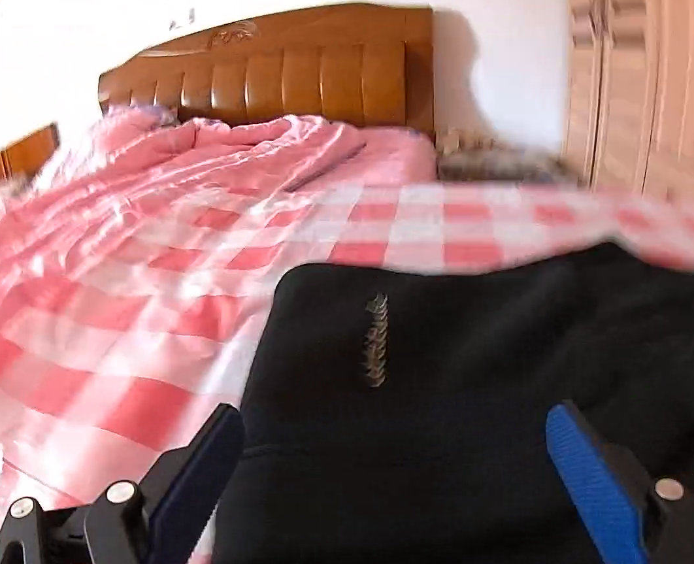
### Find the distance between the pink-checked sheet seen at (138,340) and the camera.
31.8 centimeters.

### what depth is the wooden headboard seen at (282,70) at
155.6 centimeters.

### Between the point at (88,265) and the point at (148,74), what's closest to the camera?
The point at (88,265).

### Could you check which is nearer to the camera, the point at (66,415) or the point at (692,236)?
The point at (66,415).

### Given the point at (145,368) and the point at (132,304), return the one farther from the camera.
The point at (132,304).

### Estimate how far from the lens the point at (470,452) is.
18.9 centimeters.

